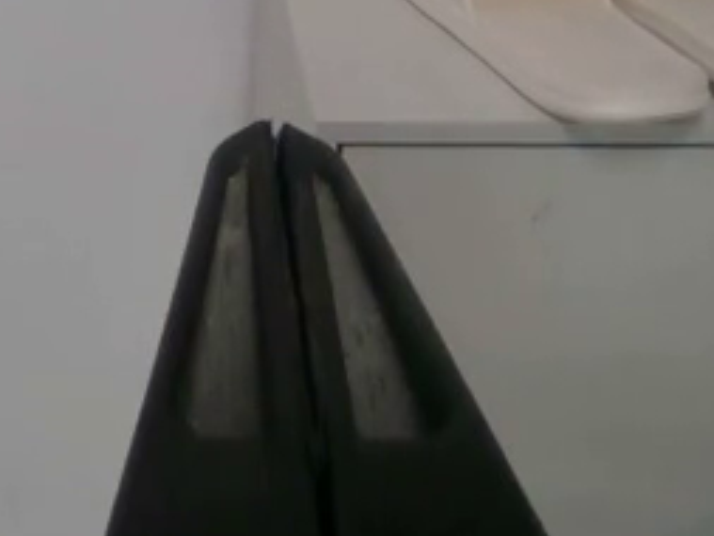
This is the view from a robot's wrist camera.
Measured from the camera, point [100, 69] is 545 mm away.
Point [119, 241] lies at roughly 617 mm from the camera.
The estimated depth of point [706, 497] from the camera is 480 mm.
Of point [311, 94] and point [540, 455], the shallower in depth is point [311, 94].
Taking depth into account, point [540, 455] and point [100, 69] are 334 mm apart.
The distance from the camera to point [608, 447] is 442 mm.
